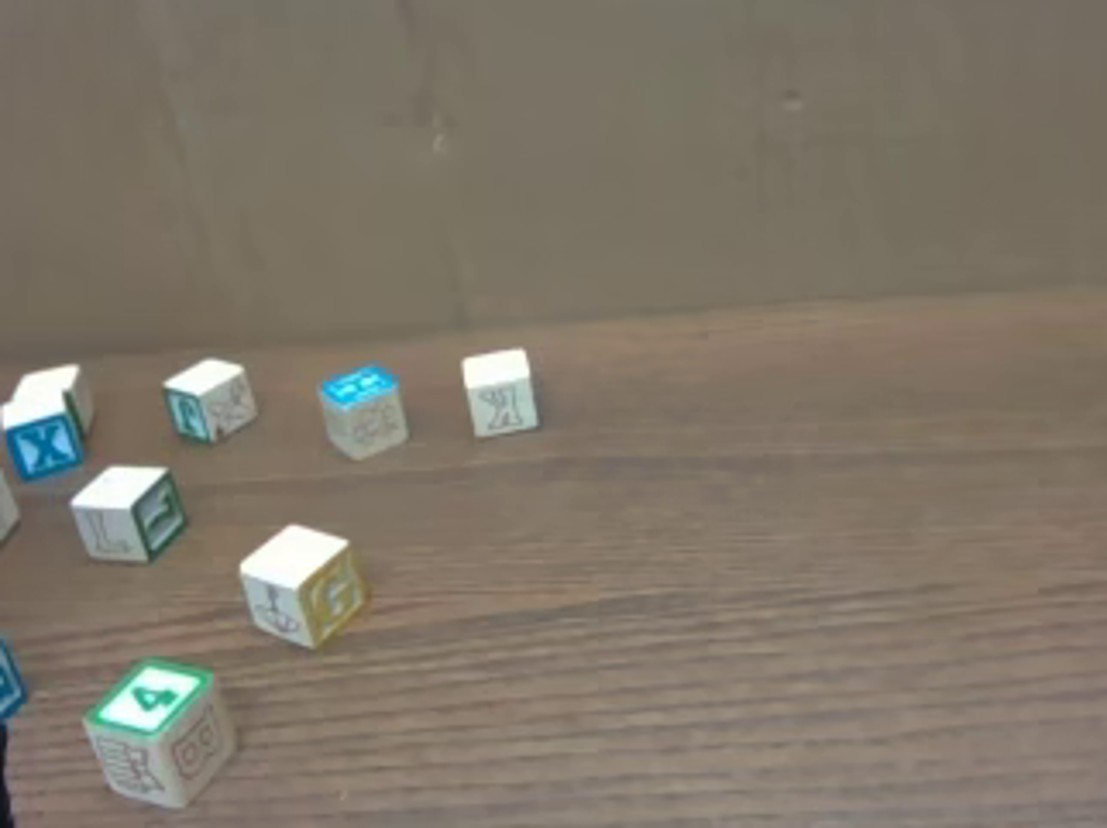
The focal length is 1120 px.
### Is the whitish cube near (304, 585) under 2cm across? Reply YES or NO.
NO

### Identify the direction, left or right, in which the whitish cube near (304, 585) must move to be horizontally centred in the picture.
right

